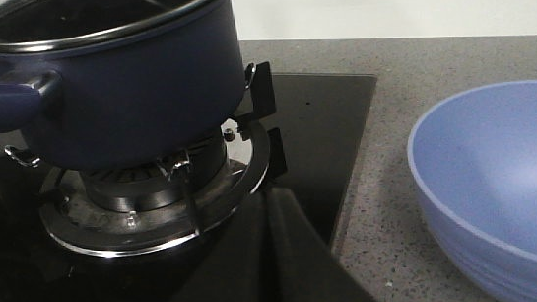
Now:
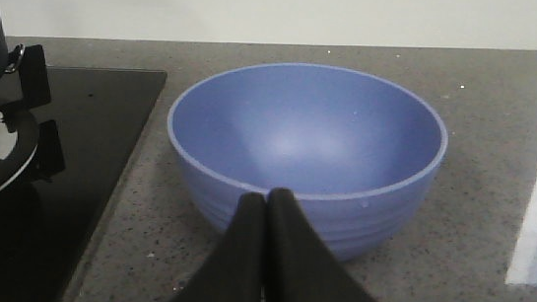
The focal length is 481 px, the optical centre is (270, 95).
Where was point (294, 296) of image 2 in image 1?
on the gripper
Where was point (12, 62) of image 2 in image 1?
[246, 80]
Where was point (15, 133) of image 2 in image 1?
[248, 142]
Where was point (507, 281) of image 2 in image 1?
out of view
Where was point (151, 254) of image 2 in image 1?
[389, 283]
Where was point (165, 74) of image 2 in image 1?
[374, 78]
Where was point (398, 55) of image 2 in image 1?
out of view
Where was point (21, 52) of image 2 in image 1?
[253, 71]
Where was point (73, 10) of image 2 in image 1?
[282, 14]
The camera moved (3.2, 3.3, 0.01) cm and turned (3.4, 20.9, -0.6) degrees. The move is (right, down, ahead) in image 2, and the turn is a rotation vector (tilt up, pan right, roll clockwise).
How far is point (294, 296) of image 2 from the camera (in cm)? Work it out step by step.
Match in image 1: it moves with the camera, so can't triangulate
Depth by eye ≈ 7.1 cm
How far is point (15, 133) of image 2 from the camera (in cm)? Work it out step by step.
Match in image 1: (248, 142)
Lens distortion: small
Without the rotation = (248, 142) rotated by (-3.4, -20.9, 0.6) degrees = (59, 176)
Disparity in x = 59 - 15 = 44 px
Pixels from centre = 59 - 270 = -211 px
Depth = (focal length * move right - pixels from centre * move ahead) / disparity = (481 * 3.2 - (-211) * 0.01) / 44 = (1539.2 - (-2.11)) / 44 = 1541.31 / 44 = 35.0 cm
